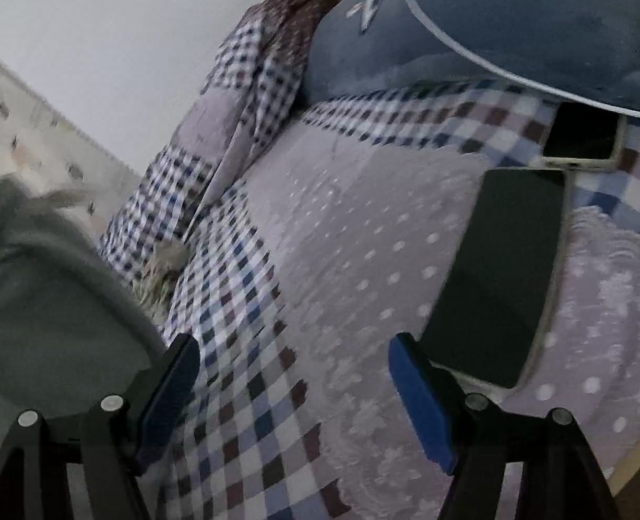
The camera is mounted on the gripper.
relative depth the surface at (179, 166) wrt the surface at (295, 421)	63.9 centimeters
camera depth of the surface at (483, 319)	18.4 centimeters
d(the surface at (295, 421), the surface at (483, 319))	16.3 centimeters
nearer of the surface at (281, 349) and the surface at (393, 177)	the surface at (281, 349)
viewer distance to the surface at (78, 57)	92.7 centimeters
